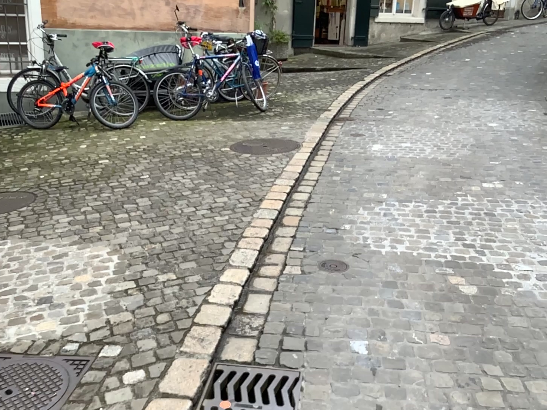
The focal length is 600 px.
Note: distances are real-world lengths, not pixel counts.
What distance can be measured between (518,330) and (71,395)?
1.98 m

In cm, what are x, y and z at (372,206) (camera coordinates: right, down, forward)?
(71, 1, 433)

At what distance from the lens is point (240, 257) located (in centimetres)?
346

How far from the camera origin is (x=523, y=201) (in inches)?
176

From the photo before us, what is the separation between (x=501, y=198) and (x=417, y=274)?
5.04 feet

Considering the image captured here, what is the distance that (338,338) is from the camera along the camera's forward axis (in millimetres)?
2728

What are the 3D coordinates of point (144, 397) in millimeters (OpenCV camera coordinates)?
(-489, 732, 2274)

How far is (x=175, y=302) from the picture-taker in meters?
2.95

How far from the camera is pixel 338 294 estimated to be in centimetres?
313

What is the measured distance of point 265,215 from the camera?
4.13 m

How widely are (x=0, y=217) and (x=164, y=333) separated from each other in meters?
2.20

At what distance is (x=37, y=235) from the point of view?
392cm

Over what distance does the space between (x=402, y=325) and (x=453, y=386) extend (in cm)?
48

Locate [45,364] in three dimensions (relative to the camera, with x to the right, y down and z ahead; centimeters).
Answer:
(-96, 67, 252)

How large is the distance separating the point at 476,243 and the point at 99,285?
225 centimetres

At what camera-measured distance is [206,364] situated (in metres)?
2.51

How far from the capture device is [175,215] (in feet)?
13.7

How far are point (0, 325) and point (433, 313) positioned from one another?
207 centimetres
